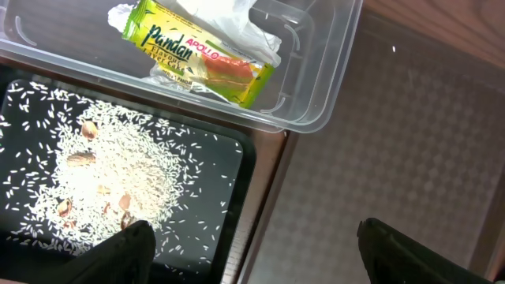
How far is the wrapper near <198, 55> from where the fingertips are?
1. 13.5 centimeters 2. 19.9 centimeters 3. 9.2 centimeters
2.
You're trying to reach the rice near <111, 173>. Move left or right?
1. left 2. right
1.
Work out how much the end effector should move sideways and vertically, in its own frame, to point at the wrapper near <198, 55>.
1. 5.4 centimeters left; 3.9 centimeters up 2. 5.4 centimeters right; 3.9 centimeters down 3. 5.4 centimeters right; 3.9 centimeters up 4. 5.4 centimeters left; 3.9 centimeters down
1.
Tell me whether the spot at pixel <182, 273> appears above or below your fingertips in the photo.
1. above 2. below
2.
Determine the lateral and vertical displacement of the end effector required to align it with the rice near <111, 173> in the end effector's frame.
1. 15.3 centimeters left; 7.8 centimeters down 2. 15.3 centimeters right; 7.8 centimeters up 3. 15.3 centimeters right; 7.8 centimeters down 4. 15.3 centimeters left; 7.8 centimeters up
1.
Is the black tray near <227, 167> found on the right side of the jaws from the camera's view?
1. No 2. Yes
1.
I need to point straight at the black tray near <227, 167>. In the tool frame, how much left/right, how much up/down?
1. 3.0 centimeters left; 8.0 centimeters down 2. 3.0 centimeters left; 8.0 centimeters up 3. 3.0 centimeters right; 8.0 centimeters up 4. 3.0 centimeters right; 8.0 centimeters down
1.
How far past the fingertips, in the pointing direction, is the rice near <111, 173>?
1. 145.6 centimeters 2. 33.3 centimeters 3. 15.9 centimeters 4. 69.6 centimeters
3.
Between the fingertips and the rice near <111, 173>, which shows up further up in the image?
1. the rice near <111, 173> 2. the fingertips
1.
